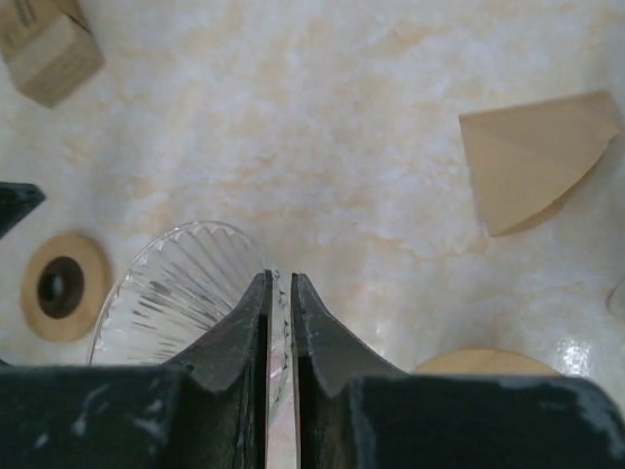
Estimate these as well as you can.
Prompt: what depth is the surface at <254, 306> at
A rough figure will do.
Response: I'd estimate 11 centimeters.

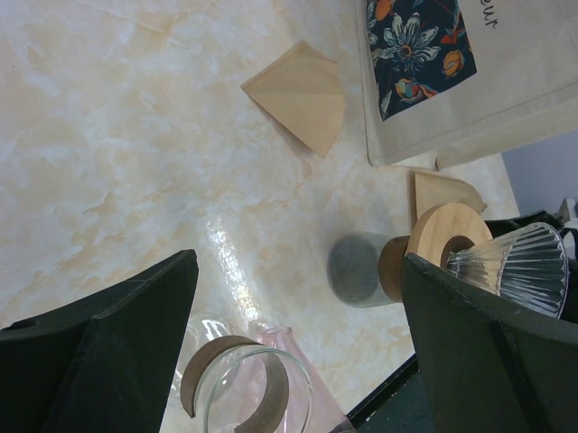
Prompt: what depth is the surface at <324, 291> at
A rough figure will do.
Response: I'd estimate 40 centimeters.

